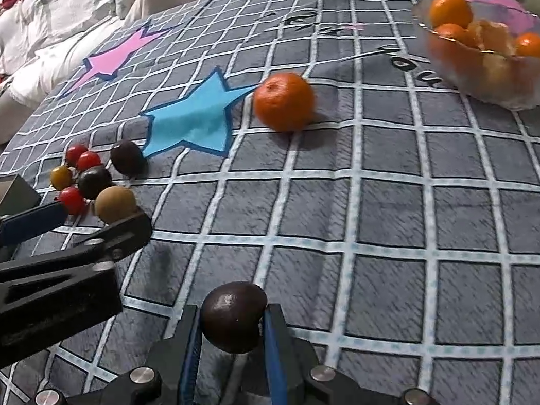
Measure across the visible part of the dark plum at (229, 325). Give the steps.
Physical size ≈ 2.8 cm
Opposite edges: (225, 351), (238, 281)
Apparent size = √((238 − 225)² + (351 − 281)²) = 71 px
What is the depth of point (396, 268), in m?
0.124
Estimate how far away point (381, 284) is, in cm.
12.4
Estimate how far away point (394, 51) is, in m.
0.195
